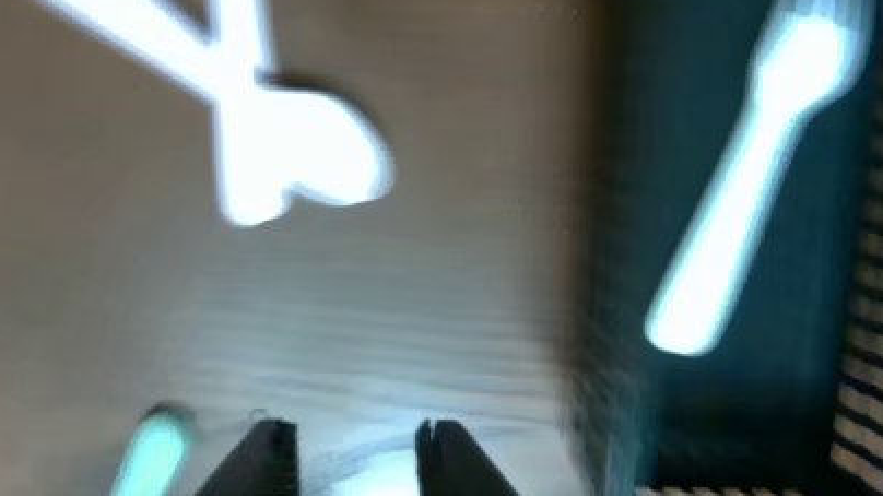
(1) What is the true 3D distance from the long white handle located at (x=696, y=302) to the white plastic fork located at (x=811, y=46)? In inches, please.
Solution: 4.3 in
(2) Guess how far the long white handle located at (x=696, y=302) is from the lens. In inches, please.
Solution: 11.3 in
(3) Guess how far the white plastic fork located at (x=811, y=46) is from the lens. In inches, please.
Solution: 10.6 in
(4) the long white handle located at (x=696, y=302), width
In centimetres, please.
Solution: 2.7 cm
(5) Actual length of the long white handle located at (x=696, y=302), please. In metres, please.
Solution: 0.102 m
